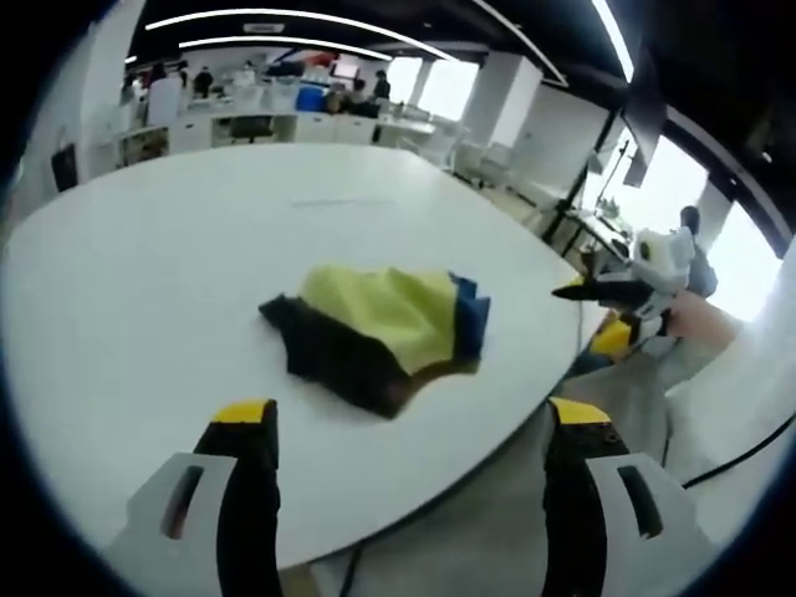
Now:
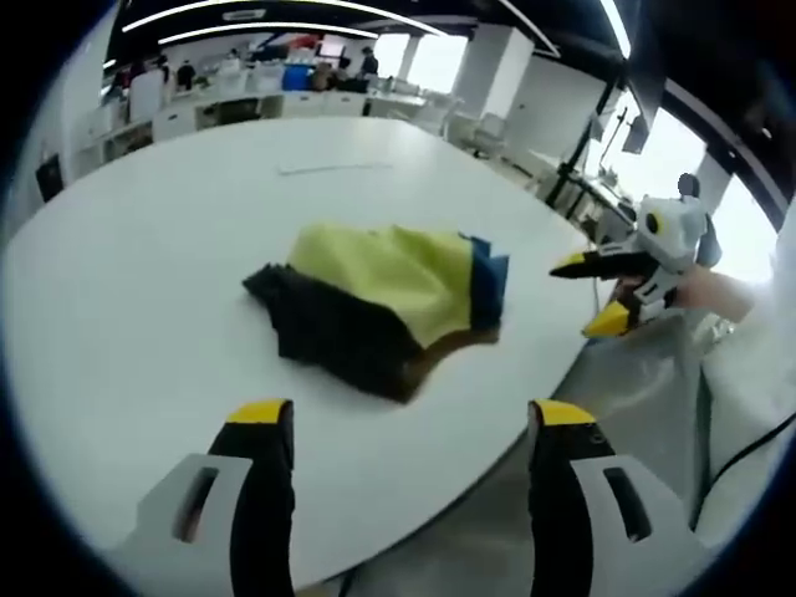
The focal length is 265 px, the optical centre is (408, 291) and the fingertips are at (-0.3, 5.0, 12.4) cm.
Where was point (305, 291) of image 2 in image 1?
[313, 323]
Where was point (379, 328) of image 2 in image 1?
[372, 357]
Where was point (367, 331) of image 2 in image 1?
[361, 358]
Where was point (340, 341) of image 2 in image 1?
[339, 364]
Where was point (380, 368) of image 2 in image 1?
[370, 389]
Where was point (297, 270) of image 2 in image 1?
[307, 303]
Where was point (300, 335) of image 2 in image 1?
[306, 356]
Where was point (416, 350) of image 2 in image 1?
[402, 376]
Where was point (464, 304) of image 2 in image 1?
[448, 338]
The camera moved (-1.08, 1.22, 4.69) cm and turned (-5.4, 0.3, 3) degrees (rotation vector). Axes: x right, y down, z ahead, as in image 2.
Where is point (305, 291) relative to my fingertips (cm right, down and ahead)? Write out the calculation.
Same point in image 1: (313, 323)
Lens distortion: too large to triangulate
Estimated depth ≈ 19.3 cm
Right of the camera ≈ -7.9 cm
Down from the camera ≈ 0.0 cm
From the fingertips = (right, down, depth) − fingertips = (-7.9, 0.0, 19.3) − (-0.3, 5.0, 12.4) = (-7.6, -5.0, 6.9) cm
Between the fingers? no
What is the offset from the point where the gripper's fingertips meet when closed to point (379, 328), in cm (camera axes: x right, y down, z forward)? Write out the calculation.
Same point in image 1: (372, 357)
Lens distortion: small
Without the rotation = (372, 357) rotated by (5.4, -0.3, -3) degrees = (374, 333)
Shift in x = 374 − 379 = -5 px, too small to triangulate
Estimated depth ≈ 20.1 cm
Right of the camera = (x − centre x) × depth / focal length = (379 − 408) × 20.1 / 265 = -2.2 cm
Down from the camera = (y − centre y) × depth / focal length = (328 − 291) × 20.1 / 265 = 2.8 cm
From the fingertips = (right, down, depth) − fingertips = (-2.2, 2.8, 20.1) − (-0.3, 5.0, 12.4) = (-1.9, -2.2, 7.7) cm
Between the fingers? no
